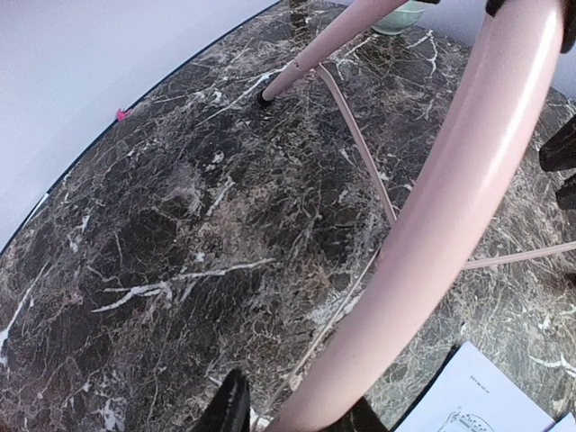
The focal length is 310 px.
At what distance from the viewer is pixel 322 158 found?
30.0 cm

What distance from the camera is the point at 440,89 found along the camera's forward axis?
1.161 feet

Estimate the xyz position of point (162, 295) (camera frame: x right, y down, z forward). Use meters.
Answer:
(-0.098, 0.065, 0.238)

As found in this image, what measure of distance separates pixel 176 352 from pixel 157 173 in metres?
0.182

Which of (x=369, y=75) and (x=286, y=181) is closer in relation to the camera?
(x=286, y=181)

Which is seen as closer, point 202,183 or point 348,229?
point 348,229

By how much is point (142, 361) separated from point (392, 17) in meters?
0.537

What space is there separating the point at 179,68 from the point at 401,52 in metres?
0.343

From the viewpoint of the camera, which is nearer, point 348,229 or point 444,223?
point 444,223

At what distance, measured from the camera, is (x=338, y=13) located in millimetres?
481

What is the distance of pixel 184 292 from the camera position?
23.9 centimetres

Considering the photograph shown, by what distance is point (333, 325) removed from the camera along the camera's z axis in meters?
0.220

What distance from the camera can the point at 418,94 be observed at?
0.348 metres

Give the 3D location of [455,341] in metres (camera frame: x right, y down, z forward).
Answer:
(0.138, 0.098, 0.203)

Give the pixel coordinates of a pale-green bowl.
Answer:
(400, 14)

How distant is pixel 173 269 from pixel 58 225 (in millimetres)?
159

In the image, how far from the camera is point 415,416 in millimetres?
177

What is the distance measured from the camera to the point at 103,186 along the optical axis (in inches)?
11.88
